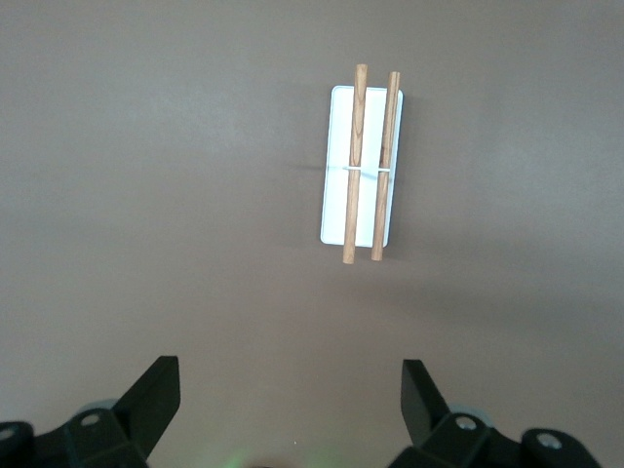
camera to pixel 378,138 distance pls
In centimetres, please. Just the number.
56.4

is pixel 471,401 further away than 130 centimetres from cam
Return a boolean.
False

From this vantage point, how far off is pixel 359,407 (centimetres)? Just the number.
65.4

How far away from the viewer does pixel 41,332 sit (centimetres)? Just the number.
65.7

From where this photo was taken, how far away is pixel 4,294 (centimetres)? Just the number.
64.7

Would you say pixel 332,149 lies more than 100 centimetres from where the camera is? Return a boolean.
False

